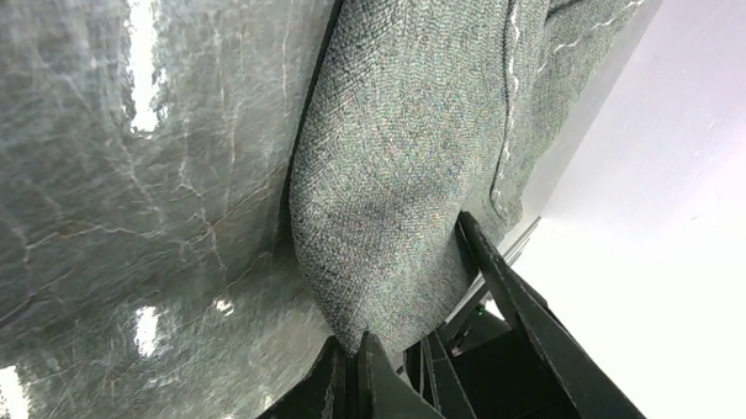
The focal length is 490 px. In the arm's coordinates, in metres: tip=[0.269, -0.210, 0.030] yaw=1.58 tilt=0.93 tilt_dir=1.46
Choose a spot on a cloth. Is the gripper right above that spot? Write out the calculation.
Cloth: pixel (448, 85)
Where the gripper would land: (290, 299)
Gap right in the picture ≈ 0.063 m
Gap up in the picture ≈ 0.049 m
Picture right, in the arm's axes = (cos(yaw), sin(yaw)) = (cos(1.58), sin(1.58)) = (-0.009, 1.000)
Picture up, in the arm's axes = (-sin(yaw), cos(yaw)) = (-1.000, -0.009)
Move = gap right × picture right + gap up × picture up = 0.063 × (-0.009, 1.000) + 0.049 × (-1.000, -0.009) = (-0.050, 0.063) m
Target = tip + move = (0.269, -0.210) + (-0.050, 0.063) = (0.219, -0.147) m
Length of the move = √((-0.050)² + 0.063²) = 0.080 m
Lined up (within 0.02 m)? 0.080 ≥ 0.02, so no
